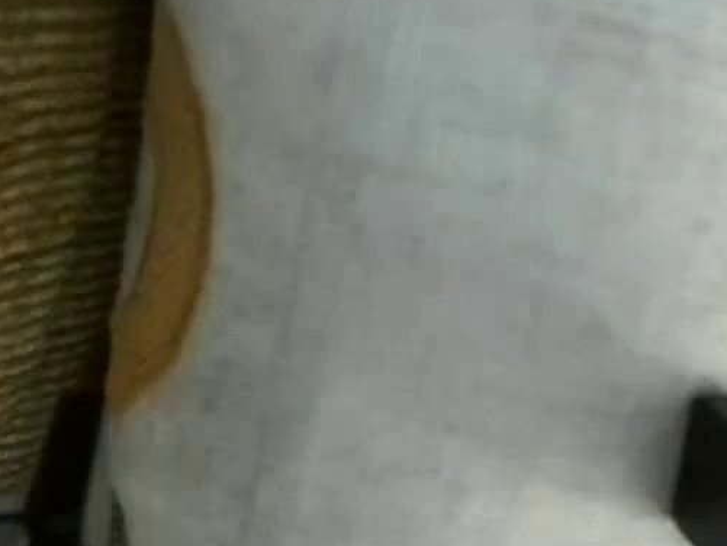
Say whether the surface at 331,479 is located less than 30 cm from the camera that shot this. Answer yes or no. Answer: Yes
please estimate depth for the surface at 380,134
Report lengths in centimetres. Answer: 15.4
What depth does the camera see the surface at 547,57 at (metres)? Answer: 0.151
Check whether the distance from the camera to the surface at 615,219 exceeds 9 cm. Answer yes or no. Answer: Yes
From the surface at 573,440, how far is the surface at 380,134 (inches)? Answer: 2.1
